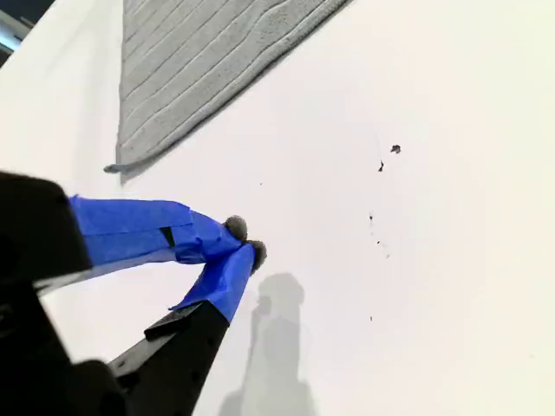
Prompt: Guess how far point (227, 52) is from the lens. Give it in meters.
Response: Looks like 0.228 m.

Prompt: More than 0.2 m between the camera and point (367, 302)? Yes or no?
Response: no

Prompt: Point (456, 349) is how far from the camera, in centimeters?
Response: About 11.5 cm from the camera.

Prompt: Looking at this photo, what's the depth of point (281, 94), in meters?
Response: Looks like 0.187 m.

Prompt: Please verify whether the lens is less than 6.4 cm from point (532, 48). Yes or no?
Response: no

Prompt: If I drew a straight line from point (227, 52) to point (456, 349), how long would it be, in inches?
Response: Roughly 7.6 in.

